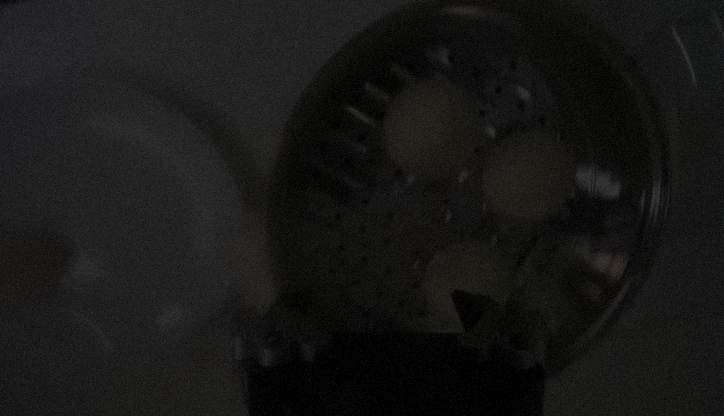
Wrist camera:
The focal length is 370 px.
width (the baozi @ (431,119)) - 7.6cm
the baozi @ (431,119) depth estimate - 26.0cm
